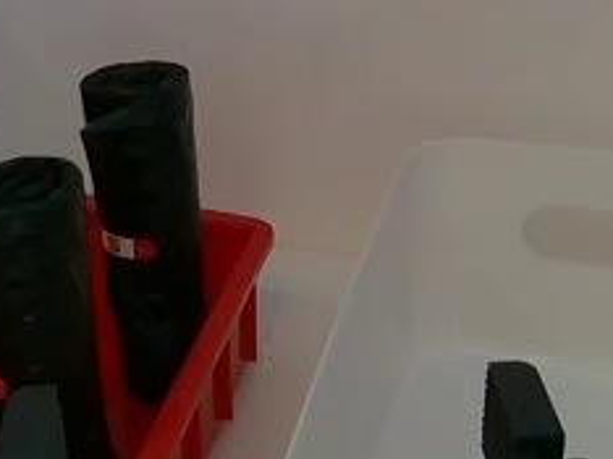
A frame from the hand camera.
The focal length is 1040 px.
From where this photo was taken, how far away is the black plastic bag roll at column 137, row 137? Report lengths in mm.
423

